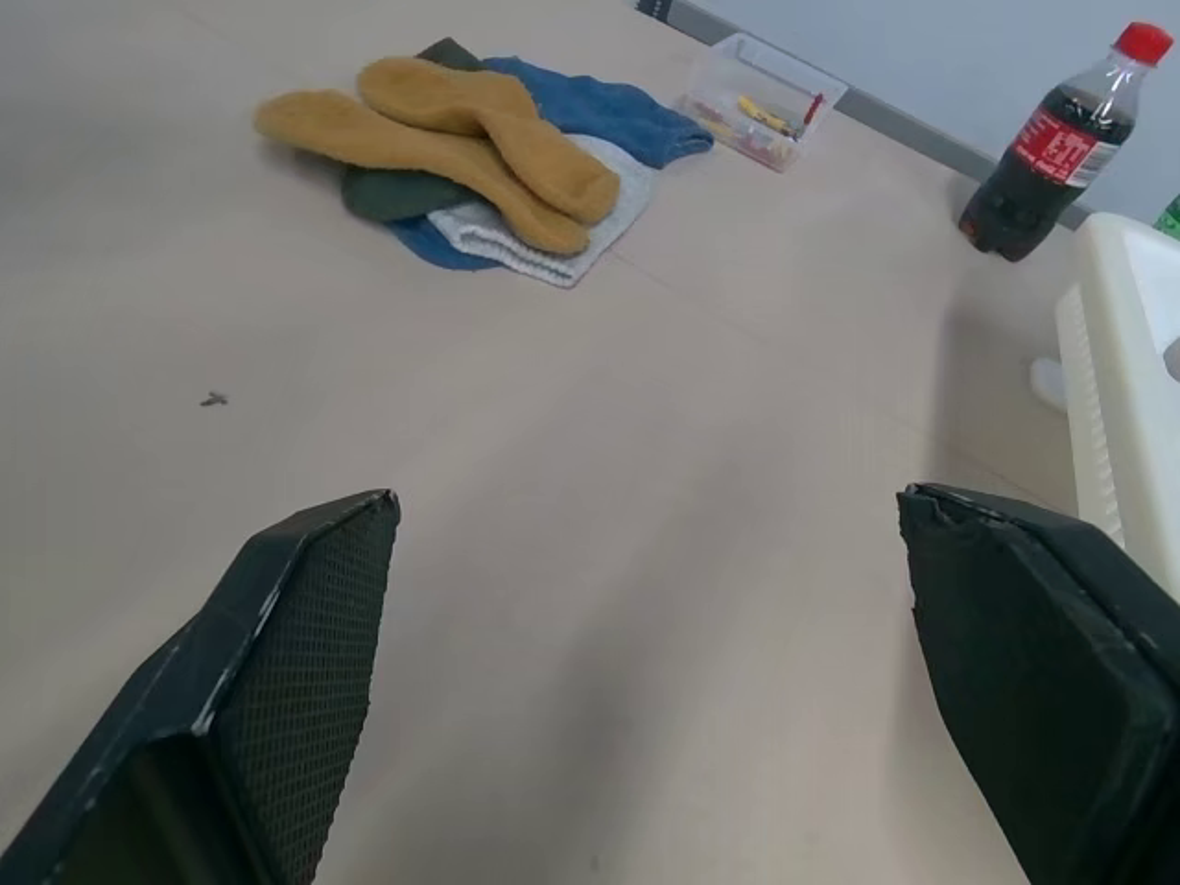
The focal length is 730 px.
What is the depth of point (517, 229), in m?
0.344
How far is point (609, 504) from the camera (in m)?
0.276
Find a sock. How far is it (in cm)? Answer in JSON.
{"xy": [415, 93], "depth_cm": 39.0}
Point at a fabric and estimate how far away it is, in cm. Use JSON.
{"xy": [472, 229], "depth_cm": 33.8}
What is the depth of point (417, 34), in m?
0.498
